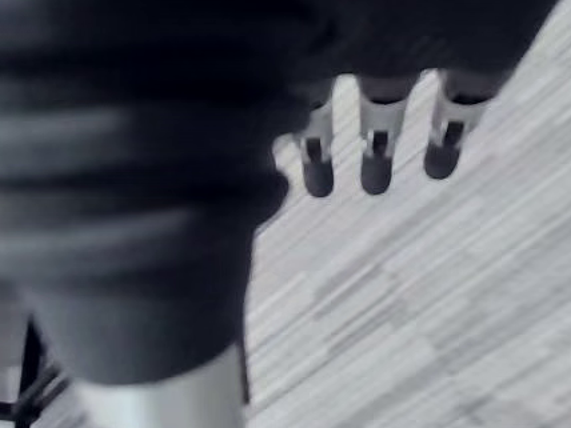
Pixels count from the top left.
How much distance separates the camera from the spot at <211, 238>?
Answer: 62 millimetres
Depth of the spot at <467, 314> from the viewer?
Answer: 591 millimetres
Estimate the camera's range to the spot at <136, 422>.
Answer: 67 millimetres
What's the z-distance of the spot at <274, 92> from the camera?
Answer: 65 millimetres
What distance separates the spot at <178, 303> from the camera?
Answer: 65 millimetres
